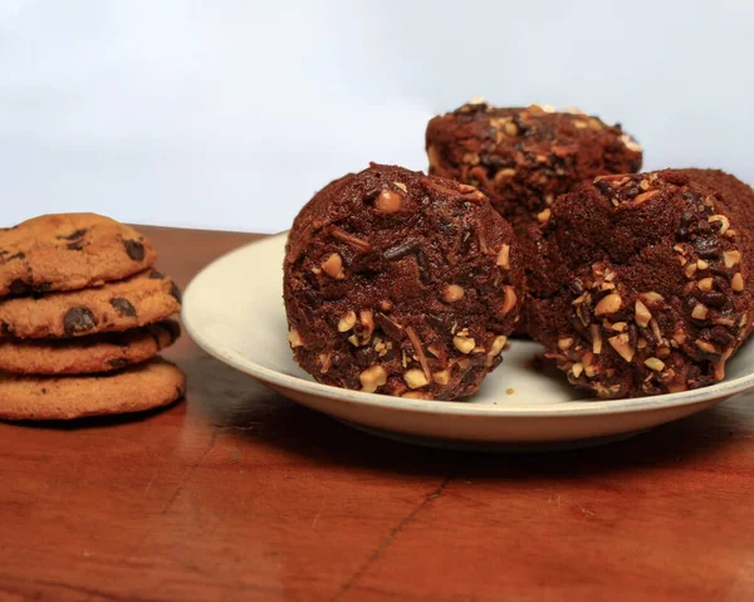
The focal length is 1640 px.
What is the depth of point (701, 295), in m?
0.476
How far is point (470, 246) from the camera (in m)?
0.476
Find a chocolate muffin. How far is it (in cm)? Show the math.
Position in the image: (400, 284)
Edge pixels: (287, 249), (515, 319)
Size in pixels = sqrt((515 - 287)^2 + (319 - 249)^2) = 239 px
Real size ≈ 7.0 cm
Depth = focal length * real size / size in pixels = 1640 * 7.0 / 239 = 48.0 cm
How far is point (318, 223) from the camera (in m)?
0.476
